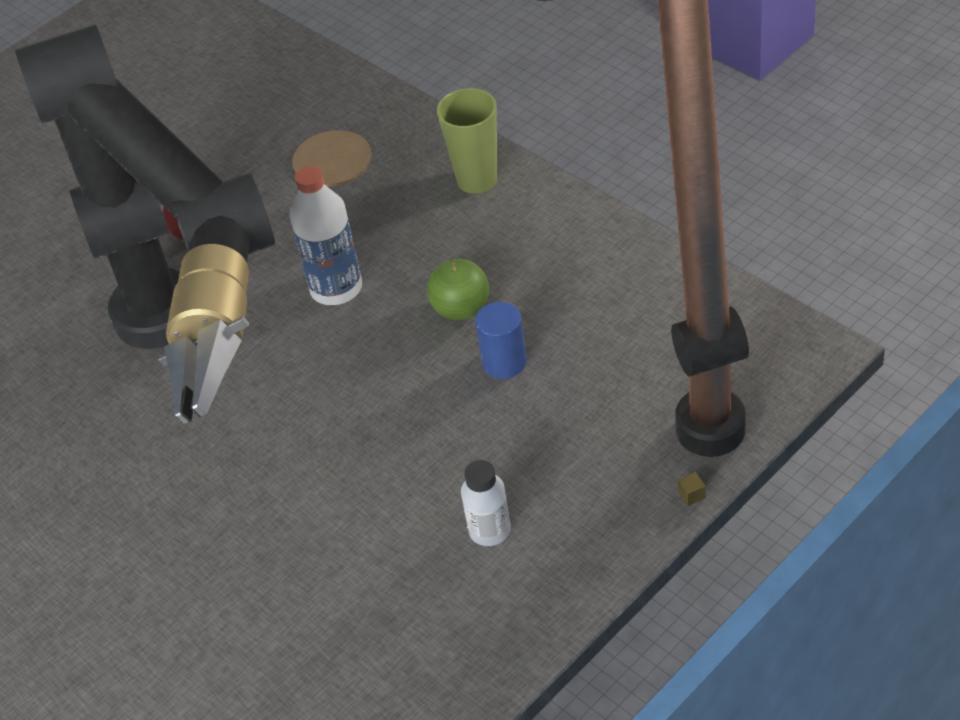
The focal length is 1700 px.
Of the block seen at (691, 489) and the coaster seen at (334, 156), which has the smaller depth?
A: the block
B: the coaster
A
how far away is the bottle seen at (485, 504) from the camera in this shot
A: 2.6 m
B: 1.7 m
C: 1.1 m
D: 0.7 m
B
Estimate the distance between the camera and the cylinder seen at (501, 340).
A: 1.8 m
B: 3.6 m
A
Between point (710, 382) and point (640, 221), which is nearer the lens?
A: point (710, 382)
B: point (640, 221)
A
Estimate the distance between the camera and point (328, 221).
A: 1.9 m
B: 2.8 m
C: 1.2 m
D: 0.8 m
A
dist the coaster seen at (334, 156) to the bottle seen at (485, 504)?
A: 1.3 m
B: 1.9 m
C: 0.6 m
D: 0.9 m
C
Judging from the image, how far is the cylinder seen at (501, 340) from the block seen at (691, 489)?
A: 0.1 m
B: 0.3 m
B
